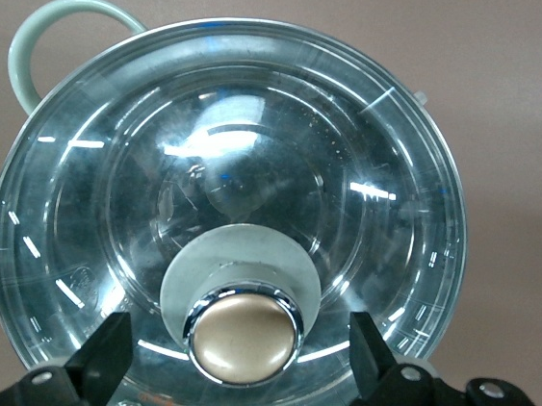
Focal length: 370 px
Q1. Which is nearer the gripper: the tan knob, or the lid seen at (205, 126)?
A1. The tan knob.

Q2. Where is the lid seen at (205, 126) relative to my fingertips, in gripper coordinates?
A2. 2.4 cm to the left, 8.8 cm up, 5.9 cm forward.

